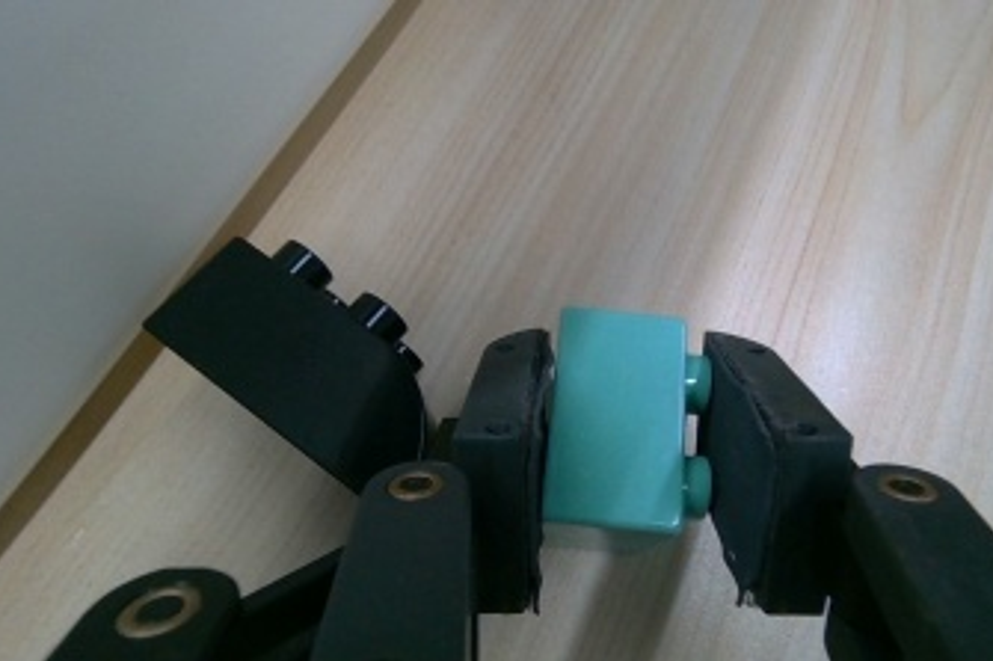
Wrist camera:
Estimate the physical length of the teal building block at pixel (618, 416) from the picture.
2.9 cm.
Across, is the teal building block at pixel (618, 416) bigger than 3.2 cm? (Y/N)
N.
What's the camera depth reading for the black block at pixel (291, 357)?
9.2 cm.
